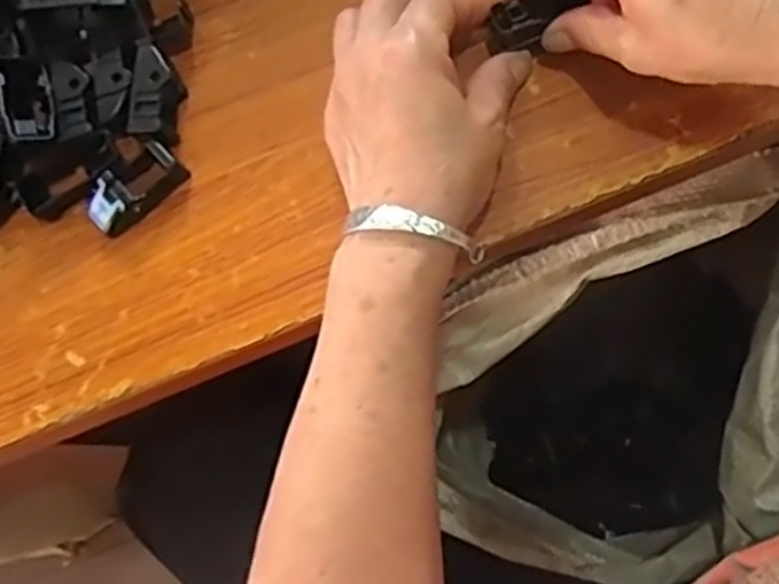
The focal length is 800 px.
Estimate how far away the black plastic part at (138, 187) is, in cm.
39.0
